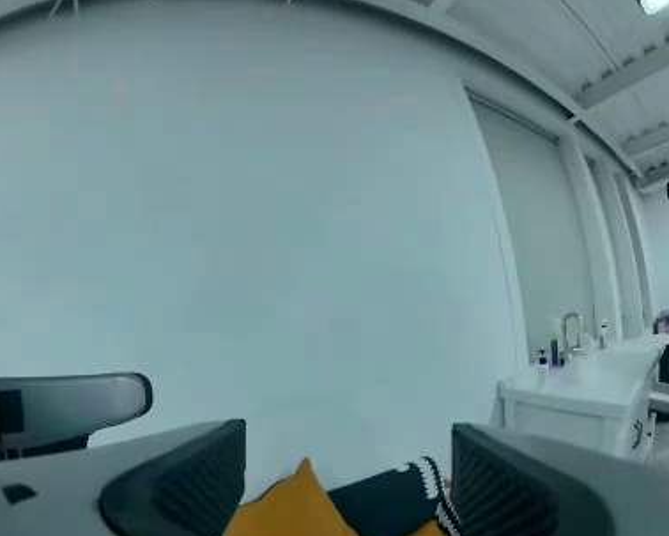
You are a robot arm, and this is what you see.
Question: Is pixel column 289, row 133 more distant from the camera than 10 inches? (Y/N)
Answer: Y

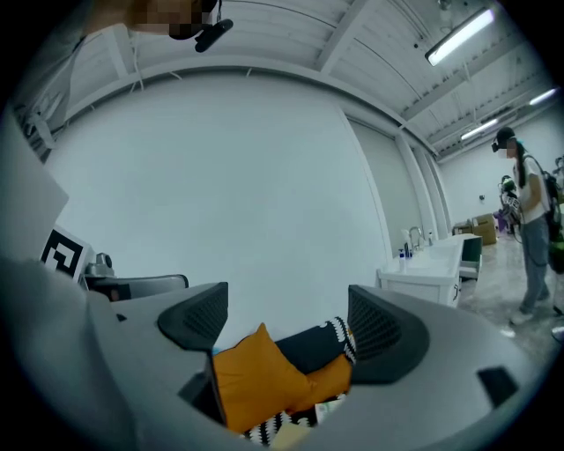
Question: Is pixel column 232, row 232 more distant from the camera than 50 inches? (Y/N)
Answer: N

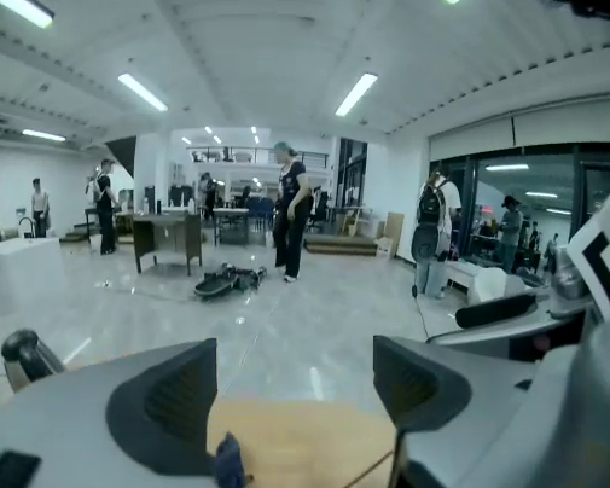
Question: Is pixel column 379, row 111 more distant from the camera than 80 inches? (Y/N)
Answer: Y

